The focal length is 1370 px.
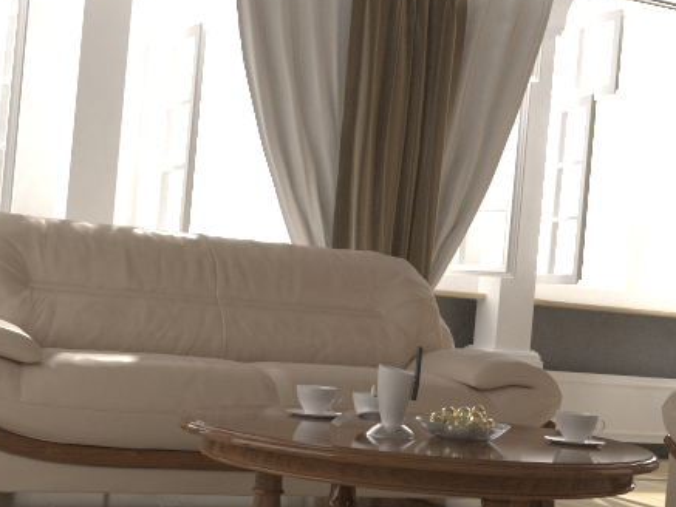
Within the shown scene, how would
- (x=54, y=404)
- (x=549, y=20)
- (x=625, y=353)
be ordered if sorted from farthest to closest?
(x=625, y=353) > (x=549, y=20) > (x=54, y=404)

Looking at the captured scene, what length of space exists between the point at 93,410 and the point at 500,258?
10.1ft

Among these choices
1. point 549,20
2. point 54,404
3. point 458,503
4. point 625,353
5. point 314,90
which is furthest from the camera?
point 625,353

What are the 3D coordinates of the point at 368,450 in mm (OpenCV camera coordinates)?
(64, 405, 2802)

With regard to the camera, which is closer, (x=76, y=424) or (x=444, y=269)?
(x=76, y=424)

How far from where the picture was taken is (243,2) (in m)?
5.61

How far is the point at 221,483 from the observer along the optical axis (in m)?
4.13

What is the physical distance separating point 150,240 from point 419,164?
1.57 metres

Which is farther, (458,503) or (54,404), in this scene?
(458,503)

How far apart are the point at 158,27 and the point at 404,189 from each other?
54.6 inches

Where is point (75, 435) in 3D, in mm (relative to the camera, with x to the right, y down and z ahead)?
(-745, 516, 3900)

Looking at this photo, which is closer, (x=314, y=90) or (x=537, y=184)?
(x=314, y=90)

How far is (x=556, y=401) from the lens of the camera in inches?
181

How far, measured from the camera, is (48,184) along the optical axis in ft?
19.7

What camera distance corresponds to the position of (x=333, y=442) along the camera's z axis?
9.43 ft

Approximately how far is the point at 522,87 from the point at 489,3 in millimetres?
397

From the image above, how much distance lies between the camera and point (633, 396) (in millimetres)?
7219

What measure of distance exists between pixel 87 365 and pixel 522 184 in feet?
9.70

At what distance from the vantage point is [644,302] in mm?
7519

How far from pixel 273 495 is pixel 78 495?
57.1 inches

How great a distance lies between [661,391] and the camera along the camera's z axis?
7299mm

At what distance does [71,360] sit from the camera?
3970 millimetres

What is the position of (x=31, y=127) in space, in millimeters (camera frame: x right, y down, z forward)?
(-1316, -541, 5966)
